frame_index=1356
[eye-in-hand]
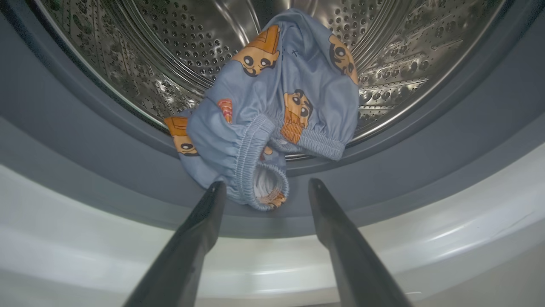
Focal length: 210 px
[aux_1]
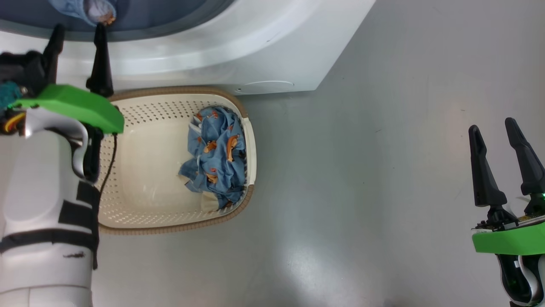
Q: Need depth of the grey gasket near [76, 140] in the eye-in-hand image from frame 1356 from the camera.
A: 10.5 cm
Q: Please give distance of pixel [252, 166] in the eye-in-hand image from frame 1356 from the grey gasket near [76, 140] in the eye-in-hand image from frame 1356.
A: 10.0 cm
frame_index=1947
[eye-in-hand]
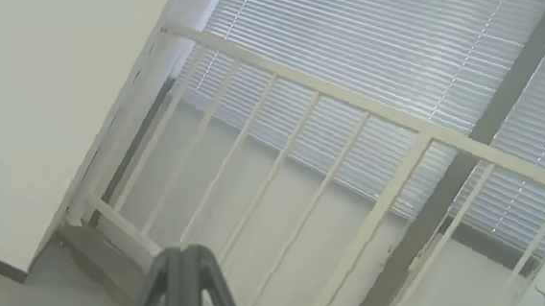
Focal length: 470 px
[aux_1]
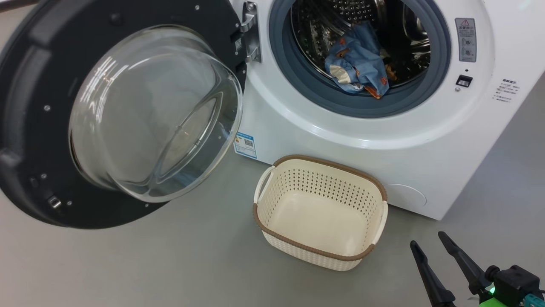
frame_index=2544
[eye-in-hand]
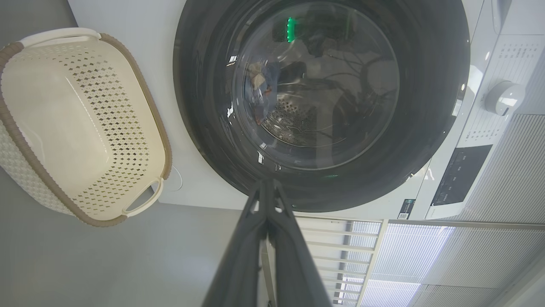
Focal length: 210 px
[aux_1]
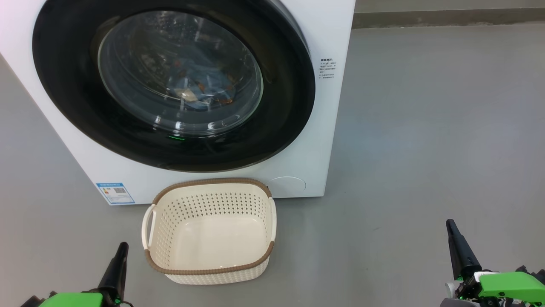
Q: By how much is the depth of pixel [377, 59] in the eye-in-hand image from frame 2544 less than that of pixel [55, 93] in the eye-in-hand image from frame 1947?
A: 90.6 cm
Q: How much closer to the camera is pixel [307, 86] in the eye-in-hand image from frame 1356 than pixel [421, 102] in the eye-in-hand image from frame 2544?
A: 13.2 cm
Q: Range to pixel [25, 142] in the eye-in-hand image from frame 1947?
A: 124.2 cm
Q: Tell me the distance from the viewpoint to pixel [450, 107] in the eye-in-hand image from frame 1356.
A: 15.5 cm
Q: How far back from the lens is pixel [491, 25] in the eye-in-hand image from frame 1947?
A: 135.6 cm
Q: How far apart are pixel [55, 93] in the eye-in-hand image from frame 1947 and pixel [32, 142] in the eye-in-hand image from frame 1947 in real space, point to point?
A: 15.7 cm
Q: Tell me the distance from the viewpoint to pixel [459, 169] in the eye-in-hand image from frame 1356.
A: 13.1 cm
